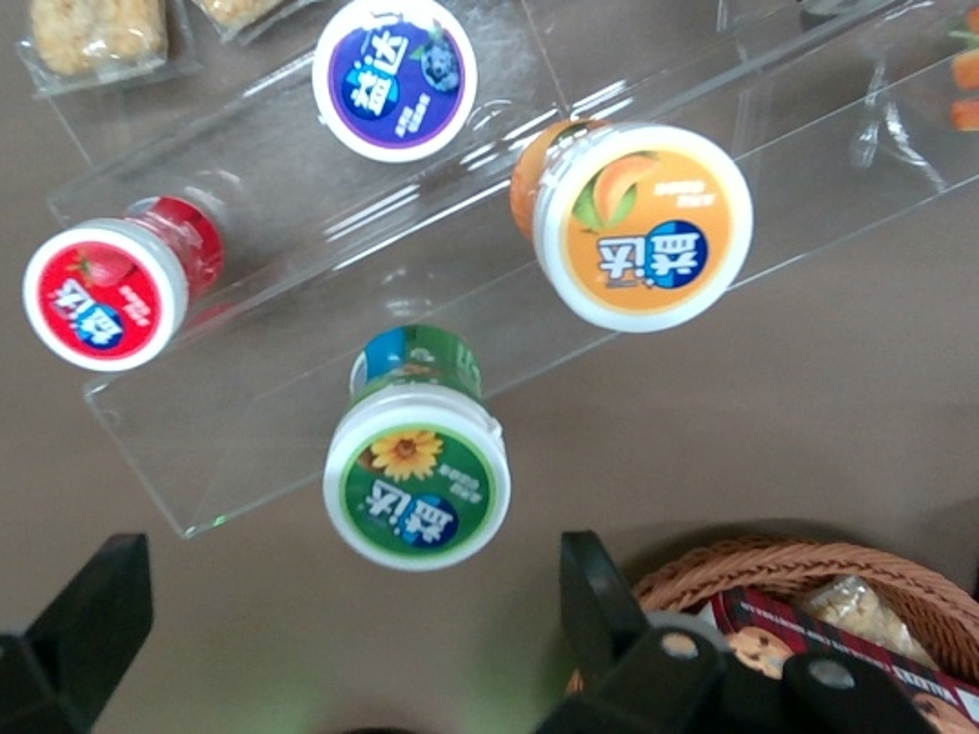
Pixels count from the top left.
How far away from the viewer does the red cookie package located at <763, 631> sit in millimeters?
397 mm

